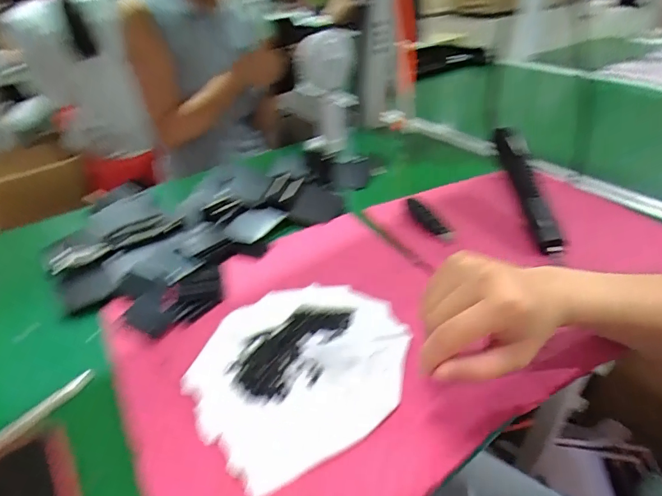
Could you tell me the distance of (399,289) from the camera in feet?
1.412

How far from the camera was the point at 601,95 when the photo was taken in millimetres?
1024

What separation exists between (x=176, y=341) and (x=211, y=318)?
0.042 meters

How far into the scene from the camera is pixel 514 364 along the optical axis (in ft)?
0.897

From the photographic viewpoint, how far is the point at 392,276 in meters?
0.447

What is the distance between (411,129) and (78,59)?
1.325 metres

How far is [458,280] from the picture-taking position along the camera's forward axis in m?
0.287

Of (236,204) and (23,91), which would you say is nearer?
(236,204)

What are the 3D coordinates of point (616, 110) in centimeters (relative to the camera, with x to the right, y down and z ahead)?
(71.9, -34.6, 104.0)

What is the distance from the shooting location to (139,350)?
37.5 cm

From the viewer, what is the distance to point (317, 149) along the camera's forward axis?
776 millimetres

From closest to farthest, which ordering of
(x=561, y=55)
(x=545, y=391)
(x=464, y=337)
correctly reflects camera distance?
1. (x=464, y=337)
2. (x=545, y=391)
3. (x=561, y=55)

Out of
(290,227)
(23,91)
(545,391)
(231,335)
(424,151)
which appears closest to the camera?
(545,391)

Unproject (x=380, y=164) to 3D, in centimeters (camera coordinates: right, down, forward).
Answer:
(8.7, -14.7, 72.7)

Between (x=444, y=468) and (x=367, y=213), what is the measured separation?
0.346m

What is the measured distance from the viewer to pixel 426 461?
11.42 inches

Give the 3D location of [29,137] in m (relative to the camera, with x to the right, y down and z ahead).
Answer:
(-1.643, -0.604, 2.254)

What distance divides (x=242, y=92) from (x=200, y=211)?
53.1 centimetres

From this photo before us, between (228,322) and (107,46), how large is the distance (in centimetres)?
139.0

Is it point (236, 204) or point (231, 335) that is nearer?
point (231, 335)

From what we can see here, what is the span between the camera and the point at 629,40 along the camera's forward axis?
1.314m

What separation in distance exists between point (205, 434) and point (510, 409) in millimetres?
234

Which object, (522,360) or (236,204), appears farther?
(236,204)
